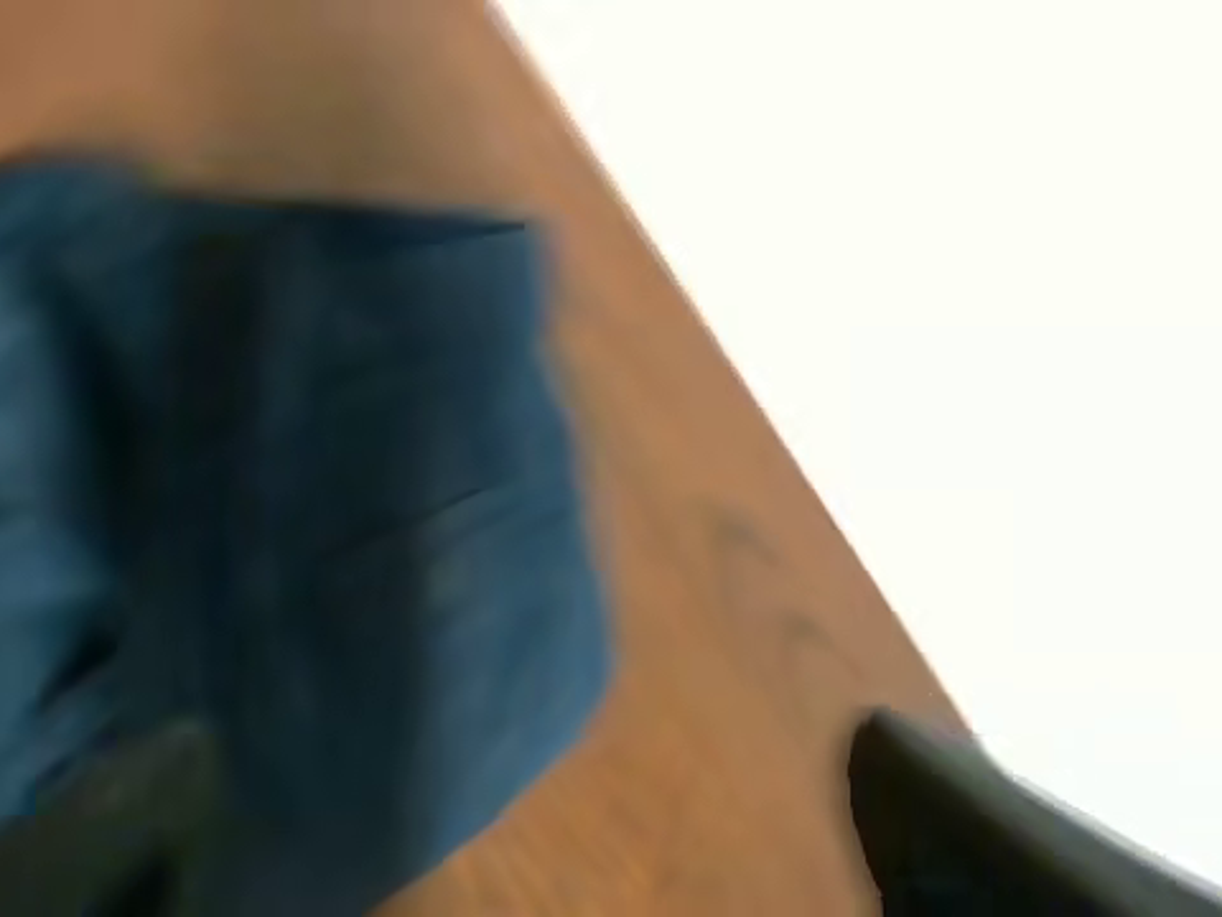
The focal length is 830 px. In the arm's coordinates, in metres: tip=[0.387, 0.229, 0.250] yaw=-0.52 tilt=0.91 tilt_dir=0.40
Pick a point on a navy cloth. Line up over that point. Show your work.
Navy cloth: at (210, 500)
Going straight down, the gripper lands at: (121, 681)
Error right in the picture ≈ 0.017 m
Error up in the picture ≈ 0.056 m
Picture right, in the arm's axes = (cos(yaw), sin(yaw)) = (cos(-0.52), sin(-0.52)) = (0.868, -0.497)
Picture up, in the arm's axes = (-sin(yaw), cos(yaw)) = (0.497, 0.868)
Move = error right · picture right + error up · picture up = 0.017 · (0.868, -0.497) + 0.056 · (0.497, 0.868) = (0.043, 0.040) m
Target = tip + move = (0.387, 0.229) + (0.043, 0.040) = (0.430, 0.269) m
Distance to move = √(0.043² + 0.040²) = 0.059 m
Already lined up (within 0.02 m)? 0.059 ≥ 0.02, so no
